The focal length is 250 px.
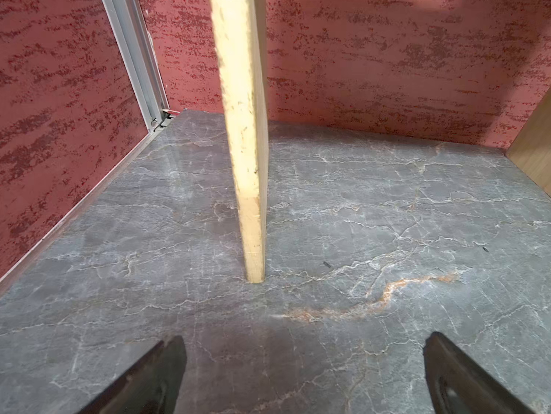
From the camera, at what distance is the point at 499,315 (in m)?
0.189

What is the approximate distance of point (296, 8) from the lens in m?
0.335

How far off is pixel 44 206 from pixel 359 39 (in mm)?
441

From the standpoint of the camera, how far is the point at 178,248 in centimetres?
24.2

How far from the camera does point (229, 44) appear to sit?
0.336 feet

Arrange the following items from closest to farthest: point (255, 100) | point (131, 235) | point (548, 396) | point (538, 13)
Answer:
point (255, 100) → point (548, 396) → point (131, 235) → point (538, 13)

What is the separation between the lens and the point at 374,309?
0.646 ft

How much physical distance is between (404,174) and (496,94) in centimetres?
21.0

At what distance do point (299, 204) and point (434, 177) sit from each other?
194mm

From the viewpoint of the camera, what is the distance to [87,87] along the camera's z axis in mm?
347

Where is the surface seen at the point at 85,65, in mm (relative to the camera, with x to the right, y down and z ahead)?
(-236, -168, 341)

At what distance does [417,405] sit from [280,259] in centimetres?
13.9

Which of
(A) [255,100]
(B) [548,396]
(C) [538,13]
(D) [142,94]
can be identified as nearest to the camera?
(A) [255,100]

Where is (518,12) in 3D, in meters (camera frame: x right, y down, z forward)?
(0.315, -0.236, 0.284)

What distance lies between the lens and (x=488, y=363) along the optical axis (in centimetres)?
16.6

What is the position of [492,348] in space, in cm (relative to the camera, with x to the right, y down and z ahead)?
(16.7, 10.2, 17.3)

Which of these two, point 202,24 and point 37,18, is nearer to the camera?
point 37,18

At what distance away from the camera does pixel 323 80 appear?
1.258 ft

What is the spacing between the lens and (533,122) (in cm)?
32.7

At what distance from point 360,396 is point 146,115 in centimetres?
48.2

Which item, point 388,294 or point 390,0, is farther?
point 390,0

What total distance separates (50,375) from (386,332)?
0.229m

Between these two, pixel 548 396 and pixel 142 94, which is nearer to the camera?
pixel 548 396
